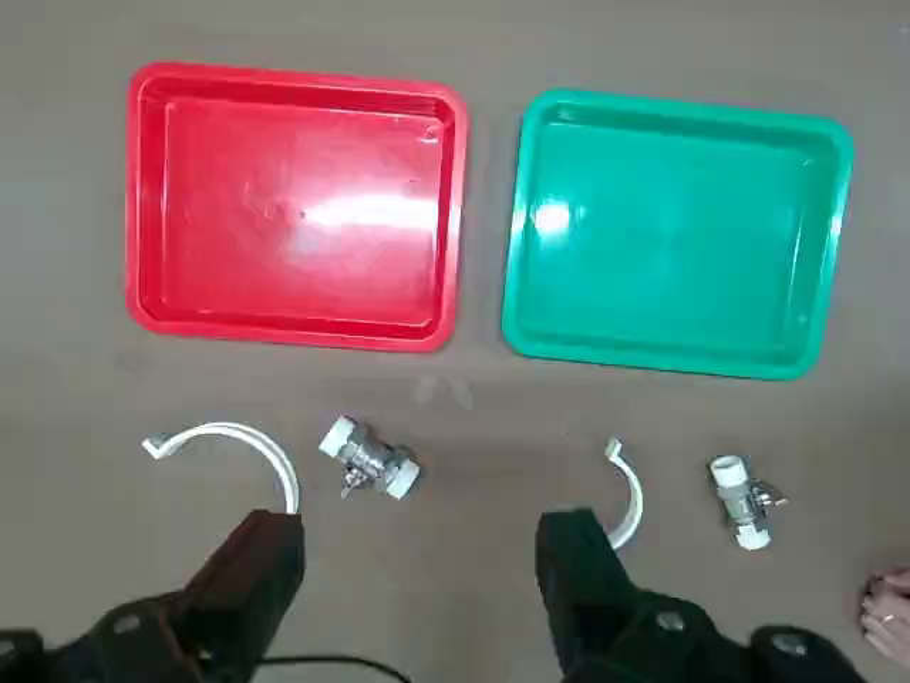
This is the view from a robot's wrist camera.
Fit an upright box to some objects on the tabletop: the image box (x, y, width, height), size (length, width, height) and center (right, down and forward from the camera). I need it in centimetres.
1. red plastic tray: [127, 64, 341, 287], [32.9, 26.3, 2.3], [-16.0, -13.1, 56.0] cm
2. metal valve: [320, 415, 101, 84], [10.3, 7.8, 3.0], [-9.5, 13.3, 58.4] cm
3. metal valve: [710, 455, 78, 96], [10.9, 5.9, 3.8], [31.4, 16.8, 58.6] cm
4. green plastic tray: [502, 90, 351, 290], [33.0, 26.5, 2.5], [22.2, -10.4, 56.3] cm
5. white curved hose: [142, 421, 158, 93], [17.3, 6.6, 2.2], [-23.9, 12.1, 58.6] cm
6. white curved hose: [606, 438, 38, 111], [11.8, 3.8, 1.5], [18.3, 16.3, 59.6] cm

